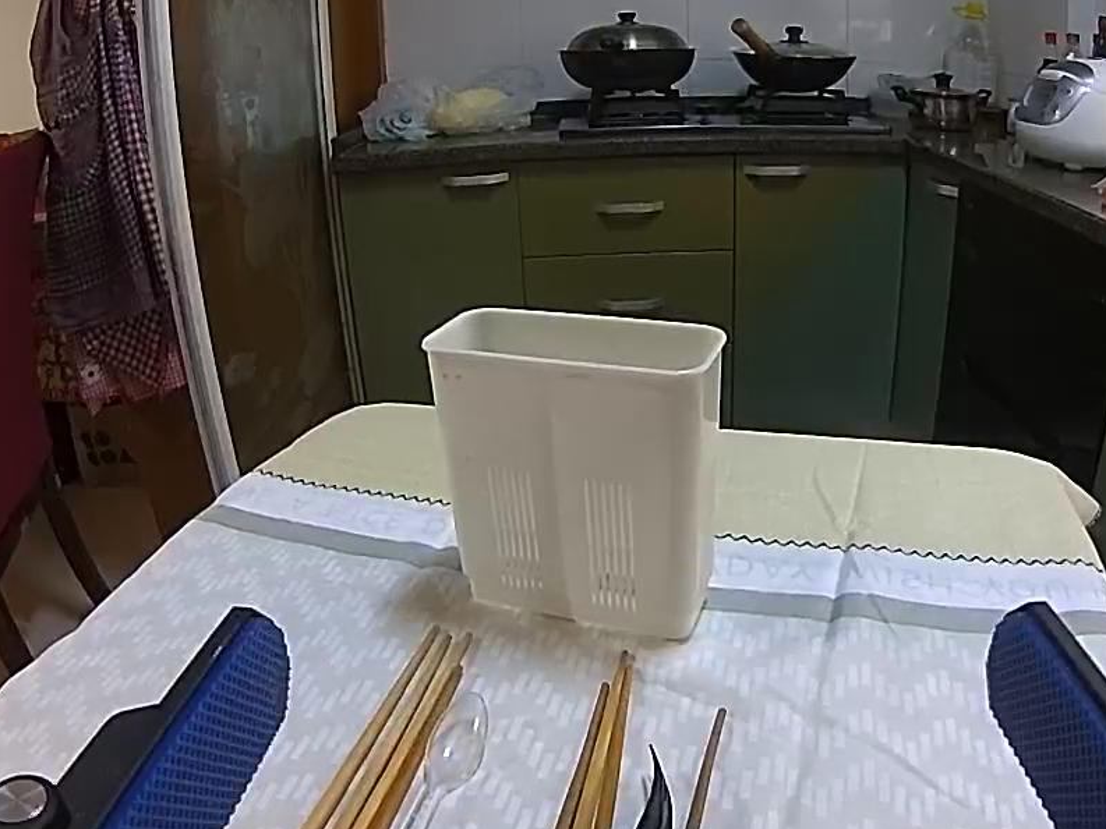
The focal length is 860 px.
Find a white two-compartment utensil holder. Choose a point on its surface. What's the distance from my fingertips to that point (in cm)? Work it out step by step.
Where the fingertips would meet: pixel (633, 621), depth ≈ 12.9 cm
White two-compartment utensil holder: pixel (575, 422), depth ≈ 40.4 cm
Ahead = object depth − fingertip depth = 40.4 − 12.9 = 27.5 cm
Right of the fingertips ≈ -2.5 cm
Down from the fingertips ≈ -1.9 cm
Distance = √(ahead² + right² + down²) = √(27.5² + (-2.5)² + (-1.9)²) = 27.7 cm
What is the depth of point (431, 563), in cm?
51.7
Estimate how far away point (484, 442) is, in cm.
42.8
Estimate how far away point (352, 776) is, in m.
0.35
